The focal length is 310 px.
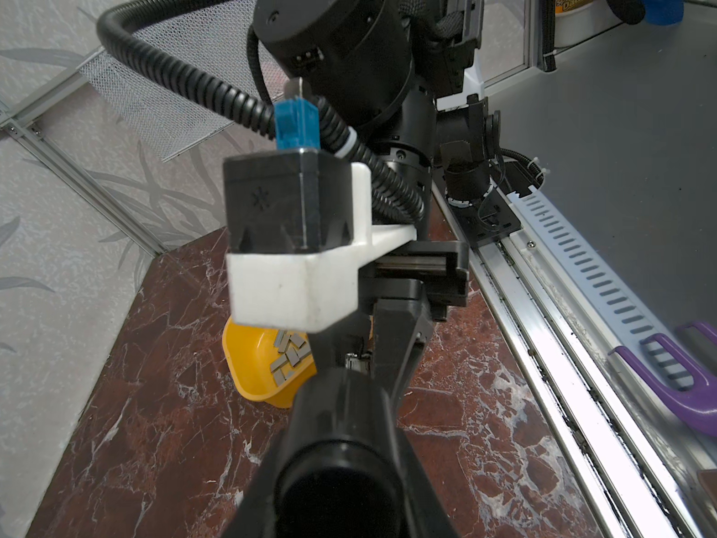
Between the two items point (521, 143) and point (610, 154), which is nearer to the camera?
point (610, 154)

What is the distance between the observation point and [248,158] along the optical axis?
0.08 meters

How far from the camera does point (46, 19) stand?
1.707 ft

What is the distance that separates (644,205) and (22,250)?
3.306 feet

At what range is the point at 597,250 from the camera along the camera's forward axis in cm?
37.4

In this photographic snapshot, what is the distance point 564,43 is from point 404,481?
0.84 meters

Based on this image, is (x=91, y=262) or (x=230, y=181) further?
(x=91, y=262)

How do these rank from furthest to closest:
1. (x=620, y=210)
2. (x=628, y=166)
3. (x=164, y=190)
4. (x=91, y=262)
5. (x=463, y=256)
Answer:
(x=164, y=190), (x=91, y=262), (x=628, y=166), (x=620, y=210), (x=463, y=256)

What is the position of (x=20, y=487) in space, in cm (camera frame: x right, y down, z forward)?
(-53.3, 32.2, 45.7)

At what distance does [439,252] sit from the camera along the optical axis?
147mm

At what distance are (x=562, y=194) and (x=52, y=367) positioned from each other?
0.90 meters

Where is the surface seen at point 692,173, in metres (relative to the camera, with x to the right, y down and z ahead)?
(0.399, -0.107, 0.389)

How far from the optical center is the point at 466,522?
0.890 feet

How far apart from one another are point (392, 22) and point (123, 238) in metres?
0.91

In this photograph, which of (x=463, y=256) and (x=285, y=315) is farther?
(x=463, y=256)

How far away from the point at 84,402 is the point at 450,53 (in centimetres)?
76.8

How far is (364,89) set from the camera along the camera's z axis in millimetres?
143

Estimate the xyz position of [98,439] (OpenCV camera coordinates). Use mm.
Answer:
(-425, 260, 481)

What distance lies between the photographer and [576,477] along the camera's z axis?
266 millimetres

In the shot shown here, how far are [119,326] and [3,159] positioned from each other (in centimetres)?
37.7

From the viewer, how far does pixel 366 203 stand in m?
0.10

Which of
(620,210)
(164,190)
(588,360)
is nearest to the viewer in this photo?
(588,360)

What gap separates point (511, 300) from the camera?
1.236 feet
